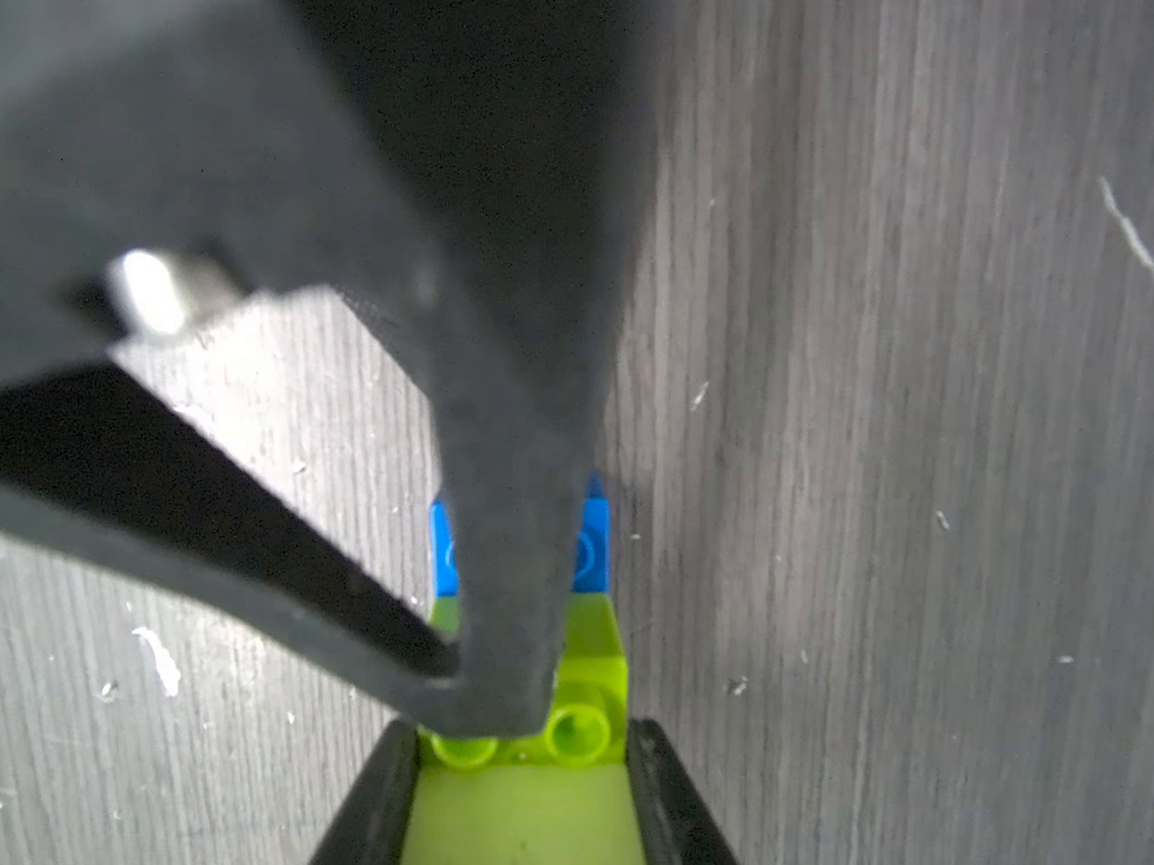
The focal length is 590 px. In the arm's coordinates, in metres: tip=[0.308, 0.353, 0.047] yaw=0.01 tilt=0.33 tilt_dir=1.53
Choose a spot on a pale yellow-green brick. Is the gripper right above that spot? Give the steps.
Pale yellow-green brick: at (520, 830)
Where the gripper would land: (545, 749)
Gap right in the picture ≈ -0.003 m
Gap up in the picture ≈ 0.001 m
Picture right, in the arm's axes = (cos(yaw), sin(yaw)) = (cos(0.01), sin(0.01)) = (1.000, 0.010)
Picture up, in the arm's axes = (-sin(yaw), cos(yaw)) = (-0.010, 1.000)
Move = gap right × picture right + gap up × picture up = -0.003 × (1.000, 0.010) + 0.001 × (-0.010, 1.000) = (-0.003, 0.001) m
Target = tip + move = (0.308, 0.353) + (-0.003, 0.001) = (0.305, 0.354) m
Distance to move = √((-0.003)² + 0.001²) = 0.003 m
Lined up (within 0.02 m)? 0.003 < 0.02, so yes
